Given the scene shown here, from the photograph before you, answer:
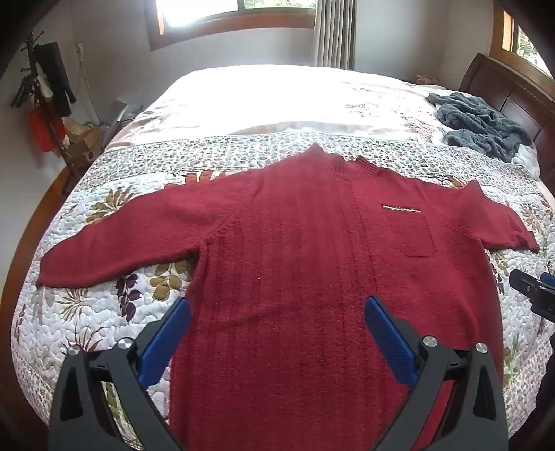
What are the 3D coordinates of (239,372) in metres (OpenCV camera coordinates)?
(-0.039, 0.140, 0.186)

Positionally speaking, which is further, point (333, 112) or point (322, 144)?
point (333, 112)

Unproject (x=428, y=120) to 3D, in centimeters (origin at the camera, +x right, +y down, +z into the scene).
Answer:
(60.4, -46.2, 59.6)

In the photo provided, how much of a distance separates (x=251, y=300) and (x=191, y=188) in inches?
9.18

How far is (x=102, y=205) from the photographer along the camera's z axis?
0.345 metres

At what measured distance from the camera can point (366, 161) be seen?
0.412 m

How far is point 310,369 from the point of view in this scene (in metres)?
0.188

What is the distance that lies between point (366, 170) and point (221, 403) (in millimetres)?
457

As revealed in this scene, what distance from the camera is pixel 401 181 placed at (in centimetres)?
37.4

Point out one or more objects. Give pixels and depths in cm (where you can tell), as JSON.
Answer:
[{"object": "coat rack", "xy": [45, 104]}, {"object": "dark red knitted sweater", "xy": [294, 243], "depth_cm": 27.8}, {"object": "small chest pocket", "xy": [406, 229], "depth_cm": 30.1}]

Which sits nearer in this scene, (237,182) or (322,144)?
(237,182)

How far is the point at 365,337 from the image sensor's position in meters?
0.206

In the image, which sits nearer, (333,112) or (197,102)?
(333,112)

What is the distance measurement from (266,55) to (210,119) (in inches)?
49.50

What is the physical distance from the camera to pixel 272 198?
0.335 meters

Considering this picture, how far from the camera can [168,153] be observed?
44.8cm

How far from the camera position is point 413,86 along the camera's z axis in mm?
854

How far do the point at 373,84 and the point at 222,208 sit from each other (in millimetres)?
1061
